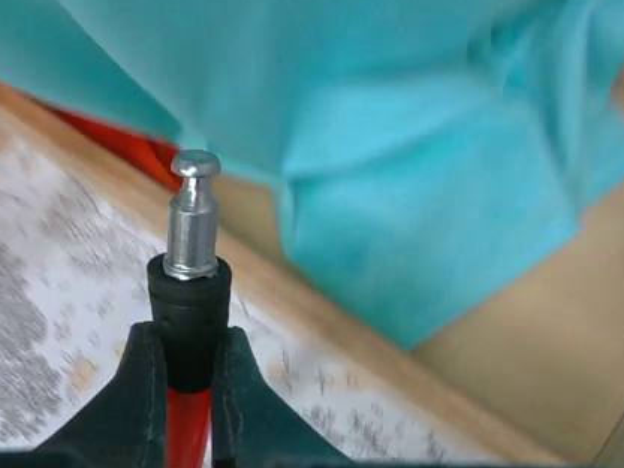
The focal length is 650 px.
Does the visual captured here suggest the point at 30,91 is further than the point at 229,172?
No

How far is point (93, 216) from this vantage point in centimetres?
37.9

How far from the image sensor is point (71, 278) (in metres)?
0.37

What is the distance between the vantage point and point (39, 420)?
339 millimetres

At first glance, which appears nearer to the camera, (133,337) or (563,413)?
(133,337)

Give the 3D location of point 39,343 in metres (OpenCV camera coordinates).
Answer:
(-0.157, 0.063, 0.353)

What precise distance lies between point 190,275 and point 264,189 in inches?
10.23

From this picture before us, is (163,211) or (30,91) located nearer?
(30,91)

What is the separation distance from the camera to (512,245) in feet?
1.19

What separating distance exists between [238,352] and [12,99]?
28.9 cm

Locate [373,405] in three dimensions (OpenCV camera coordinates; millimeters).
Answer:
(31, 92, 351)

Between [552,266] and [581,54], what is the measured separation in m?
0.11

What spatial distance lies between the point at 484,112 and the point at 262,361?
0.583ft

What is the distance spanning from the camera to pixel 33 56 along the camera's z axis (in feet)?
0.69

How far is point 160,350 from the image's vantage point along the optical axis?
0.12 m

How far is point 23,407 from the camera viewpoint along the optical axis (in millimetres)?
341

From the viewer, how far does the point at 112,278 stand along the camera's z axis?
14.45 inches

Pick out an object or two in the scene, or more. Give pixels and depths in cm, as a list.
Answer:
- bare metal pin [193,214]: 11.5 cm
